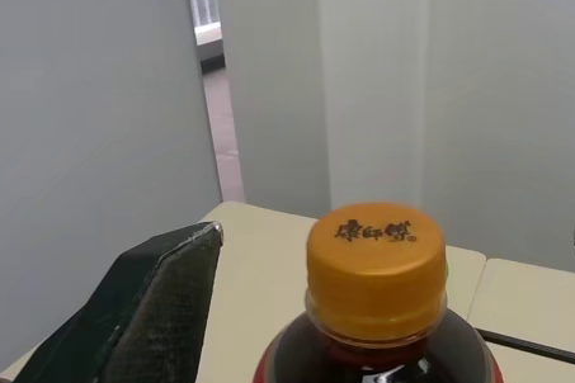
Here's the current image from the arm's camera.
Prompt: how wide the cap is? Answer in millimeters. No need to be exact.
Response: I'd say 24 millimetres.

Prompt: Find the depth of the cap. Answer in millimeters. No need to be exact.
Response: Its depth is about 81 millimetres.

